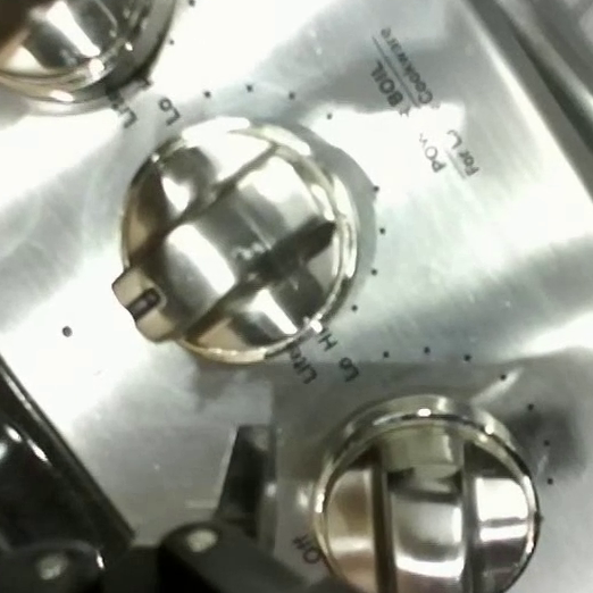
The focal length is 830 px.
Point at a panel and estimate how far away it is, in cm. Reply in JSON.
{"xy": [531, 261], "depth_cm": 18.9}
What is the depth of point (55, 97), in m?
0.185
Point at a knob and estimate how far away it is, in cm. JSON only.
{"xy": [428, 514], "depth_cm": 17.1}
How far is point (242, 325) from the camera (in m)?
0.179
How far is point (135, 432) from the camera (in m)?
0.210
